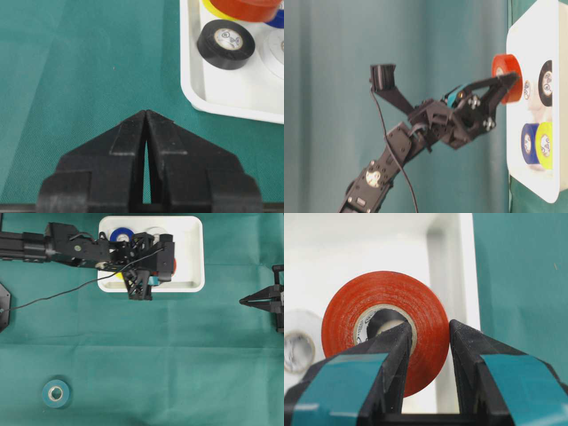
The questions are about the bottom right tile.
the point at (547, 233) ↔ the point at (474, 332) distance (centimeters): 17.0
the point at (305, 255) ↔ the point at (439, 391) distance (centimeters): 18.3
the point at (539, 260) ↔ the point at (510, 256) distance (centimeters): 2.4
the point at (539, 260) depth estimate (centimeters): 24.4
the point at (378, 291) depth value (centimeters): 15.4
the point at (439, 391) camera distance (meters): 0.245
